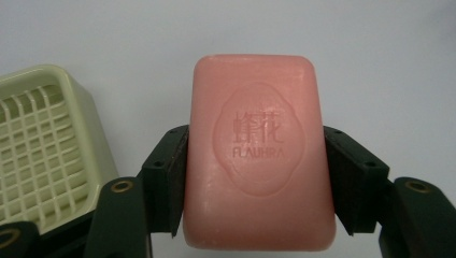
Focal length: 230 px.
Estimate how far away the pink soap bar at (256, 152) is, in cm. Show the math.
True size ≈ 4.9 cm
Edges: (188, 152), (325, 152)
Size in the image = 325 - 188 = 137 px
Depth = focal length × true size / size in the image = 230 × 4.9 / 137 = 8.2 cm
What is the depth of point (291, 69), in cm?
9.1
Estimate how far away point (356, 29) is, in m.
0.241
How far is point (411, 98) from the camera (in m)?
0.209
